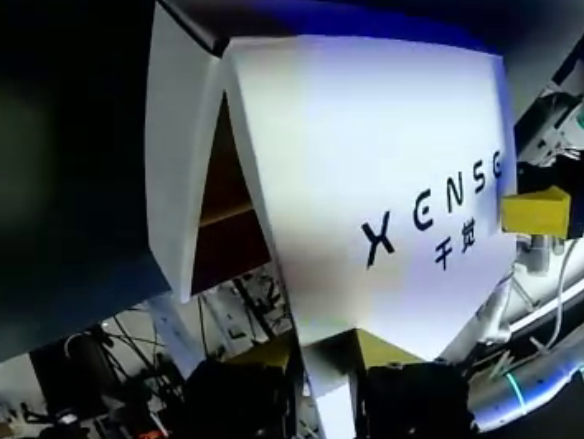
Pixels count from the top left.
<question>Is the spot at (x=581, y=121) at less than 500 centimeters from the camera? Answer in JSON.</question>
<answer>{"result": true}</answer>
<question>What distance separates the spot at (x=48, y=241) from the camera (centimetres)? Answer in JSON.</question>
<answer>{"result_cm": 13.9}</answer>
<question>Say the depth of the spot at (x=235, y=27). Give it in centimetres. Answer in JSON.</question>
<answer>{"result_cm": 7.5}</answer>
